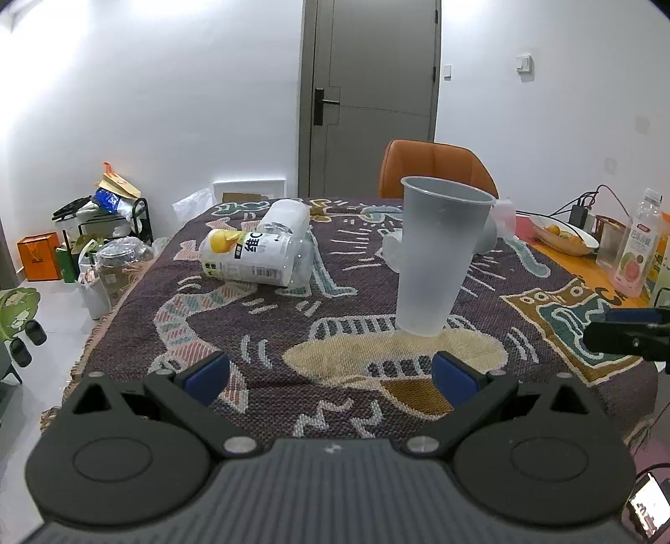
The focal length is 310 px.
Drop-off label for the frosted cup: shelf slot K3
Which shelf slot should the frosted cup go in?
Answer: Slot K3
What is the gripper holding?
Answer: The gripper isn't holding anything; its jaws are open and empty.
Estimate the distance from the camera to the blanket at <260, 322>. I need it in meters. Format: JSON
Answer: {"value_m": 0.31}
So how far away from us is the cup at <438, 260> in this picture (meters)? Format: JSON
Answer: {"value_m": 0.25}
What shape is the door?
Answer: A tall rectangle
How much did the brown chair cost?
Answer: I can't tell the chair's price from the photo.
